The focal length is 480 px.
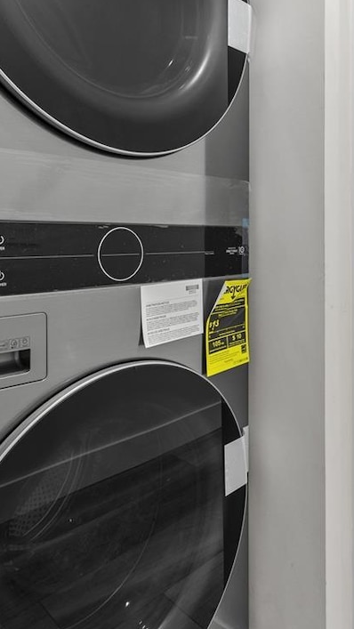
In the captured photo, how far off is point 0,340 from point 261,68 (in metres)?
0.73

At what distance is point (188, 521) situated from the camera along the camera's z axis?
2.90 ft

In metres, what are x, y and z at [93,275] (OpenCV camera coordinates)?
(-0.12, -0.06, 0.70)

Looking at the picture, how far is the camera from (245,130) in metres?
0.93

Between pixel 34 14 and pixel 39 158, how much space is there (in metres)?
0.18

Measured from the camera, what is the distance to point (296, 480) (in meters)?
0.97

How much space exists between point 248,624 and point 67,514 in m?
0.61

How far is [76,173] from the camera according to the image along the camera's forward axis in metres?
0.66

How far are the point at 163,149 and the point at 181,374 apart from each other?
372 mm

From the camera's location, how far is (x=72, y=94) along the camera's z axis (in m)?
0.62

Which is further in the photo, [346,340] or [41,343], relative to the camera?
[346,340]

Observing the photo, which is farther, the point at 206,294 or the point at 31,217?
the point at 206,294

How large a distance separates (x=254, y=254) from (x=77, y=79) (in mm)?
509

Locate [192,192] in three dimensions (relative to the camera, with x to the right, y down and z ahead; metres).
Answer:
(0.03, -0.21, 0.82)

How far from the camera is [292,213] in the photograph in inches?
35.8

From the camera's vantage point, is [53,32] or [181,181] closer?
[53,32]

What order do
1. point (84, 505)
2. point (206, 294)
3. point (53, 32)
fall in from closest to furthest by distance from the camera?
point (53, 32)
point (84, 505)
point (206, 294)

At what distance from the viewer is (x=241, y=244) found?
94 cm

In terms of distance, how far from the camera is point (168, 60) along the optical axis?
73 cm

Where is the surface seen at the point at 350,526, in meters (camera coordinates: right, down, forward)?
(0.34, 0.41, 0.99)

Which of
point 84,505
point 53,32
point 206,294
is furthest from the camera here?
point 206,294

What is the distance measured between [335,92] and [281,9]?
0.21 meters

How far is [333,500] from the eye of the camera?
943mm
